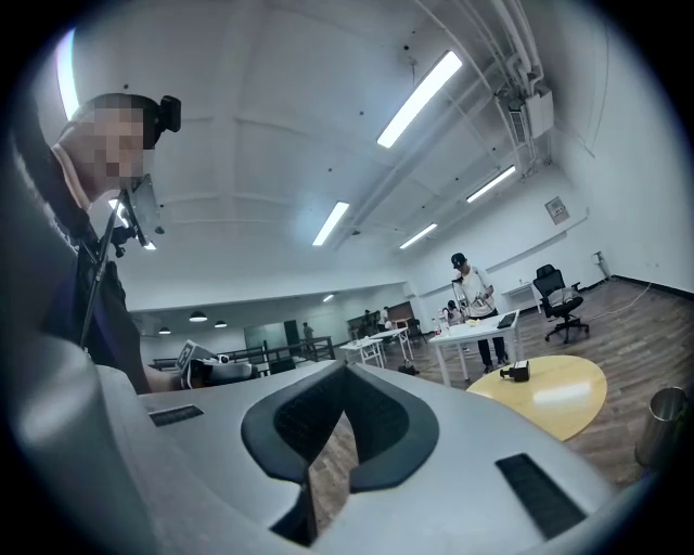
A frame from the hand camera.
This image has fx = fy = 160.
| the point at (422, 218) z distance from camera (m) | 5.14 |
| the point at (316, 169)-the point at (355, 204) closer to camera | point at (316, 169) |
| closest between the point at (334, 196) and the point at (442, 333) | point at (442, 333) |
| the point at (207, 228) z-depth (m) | 3.94 |
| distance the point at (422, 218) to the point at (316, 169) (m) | 3.80 |
